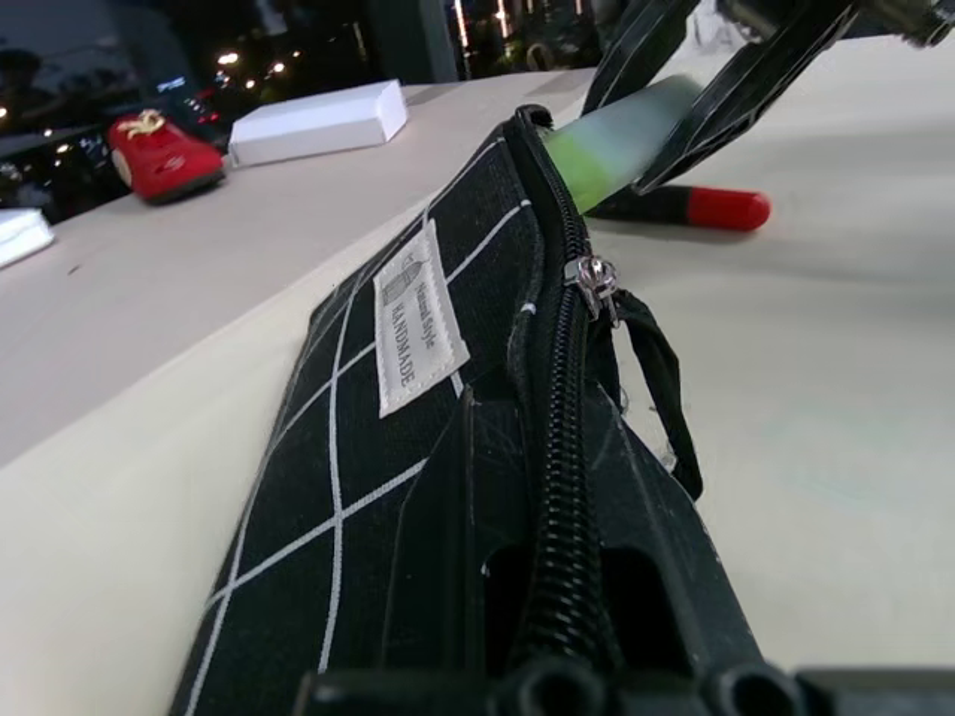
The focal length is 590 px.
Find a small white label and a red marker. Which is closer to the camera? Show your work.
Small white label: pixel (420, 346), depth: about 14.7 cm
Red marker: pixel (705, 208), depth: about 27.8 cm
Comparison: 14.7 < 27.8
Closer: small white label
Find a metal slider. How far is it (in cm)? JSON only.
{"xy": [591, 275], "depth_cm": 10.3}
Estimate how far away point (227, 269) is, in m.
0.380
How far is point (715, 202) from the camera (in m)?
0.275
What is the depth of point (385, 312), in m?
0.174
